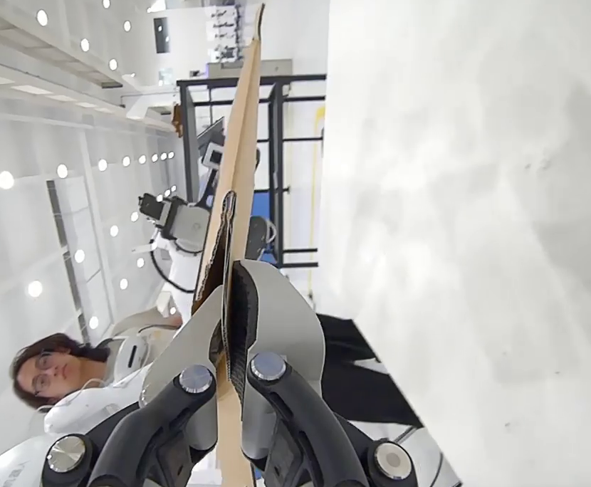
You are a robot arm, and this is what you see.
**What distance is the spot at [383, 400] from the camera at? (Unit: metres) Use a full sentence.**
The distance between the lens and the spot at [383, 400] is 1.053 m.

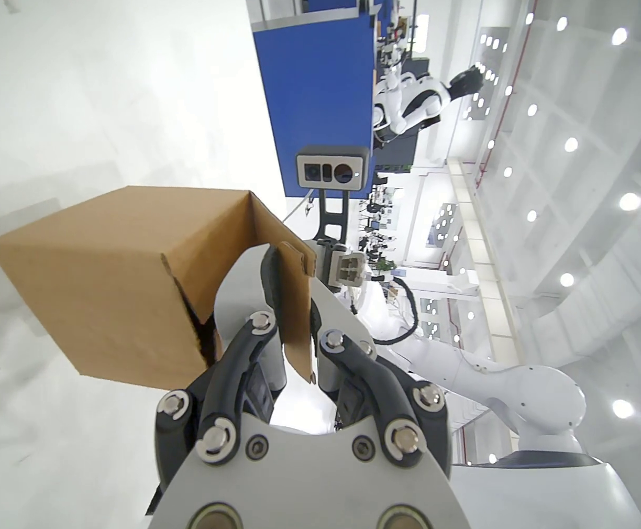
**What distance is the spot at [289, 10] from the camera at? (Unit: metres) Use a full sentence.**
The distance between the lens and the spot at [289, 10] is 1.939 m.

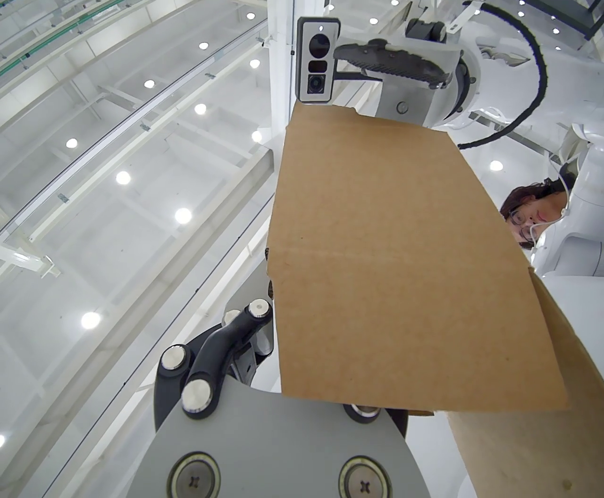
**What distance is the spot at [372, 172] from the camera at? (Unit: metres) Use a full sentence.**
The distance between the lens and the spot at [372, 172] is 0.086 m.

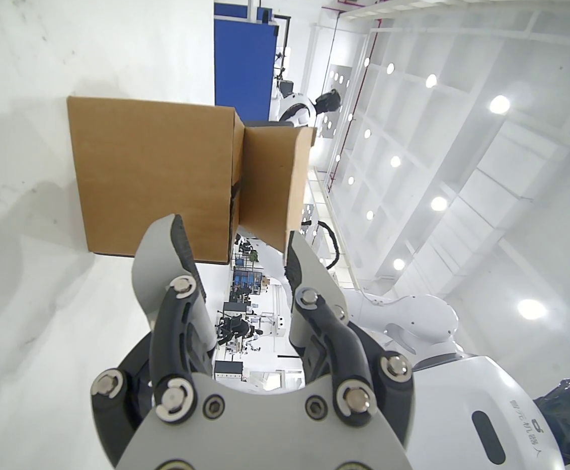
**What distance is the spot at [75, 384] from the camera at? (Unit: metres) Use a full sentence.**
The distance between the lens and the spot at [75, 384] is 0.116 m.

